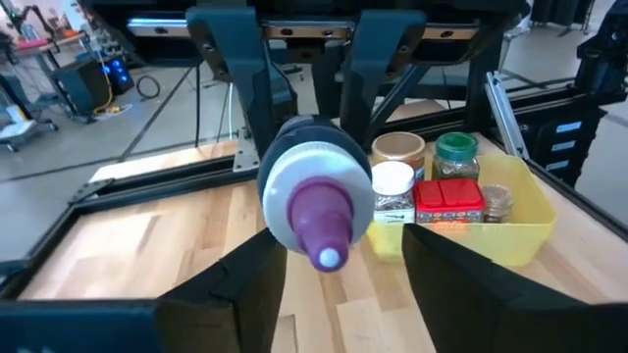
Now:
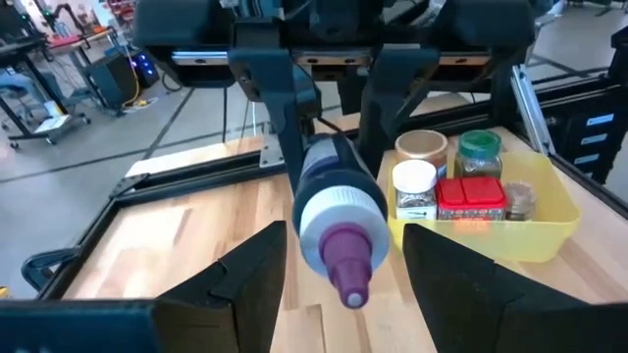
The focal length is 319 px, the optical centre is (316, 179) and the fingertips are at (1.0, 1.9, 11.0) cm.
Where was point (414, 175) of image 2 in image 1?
[392, 176]
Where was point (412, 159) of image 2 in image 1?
[390, 160]
